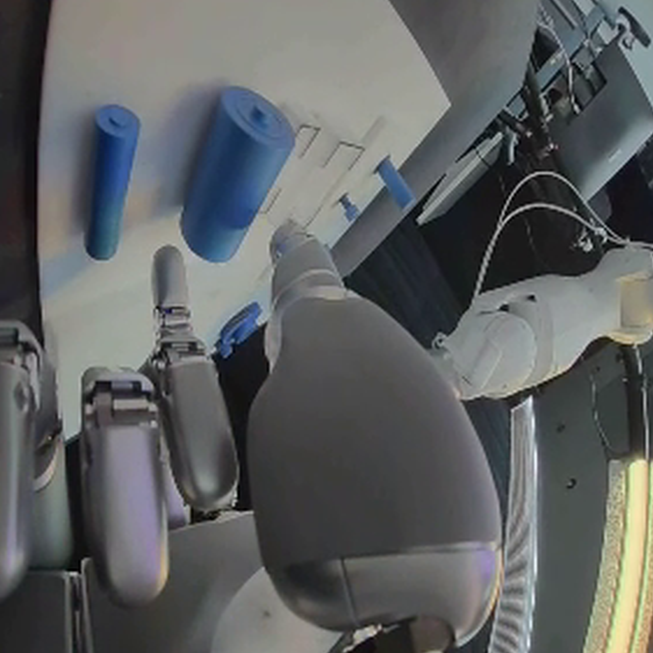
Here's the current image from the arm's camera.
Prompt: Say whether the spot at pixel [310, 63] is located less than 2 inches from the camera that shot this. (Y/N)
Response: N.

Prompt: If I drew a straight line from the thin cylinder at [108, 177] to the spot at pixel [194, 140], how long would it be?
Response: About 1.9 inches.

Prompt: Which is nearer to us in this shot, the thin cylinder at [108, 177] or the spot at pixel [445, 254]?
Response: The thin cylinder at [108, 177].

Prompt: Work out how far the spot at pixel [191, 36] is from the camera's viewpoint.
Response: About 3.0 inches.

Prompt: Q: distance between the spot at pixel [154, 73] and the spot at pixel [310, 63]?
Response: About 3.0 inches.

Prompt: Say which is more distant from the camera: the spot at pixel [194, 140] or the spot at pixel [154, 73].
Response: The spot at pixel [194, 140].

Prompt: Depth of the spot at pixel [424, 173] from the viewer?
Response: About 20.6 inches.

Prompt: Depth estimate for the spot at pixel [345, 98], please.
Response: About 6.8 inches.

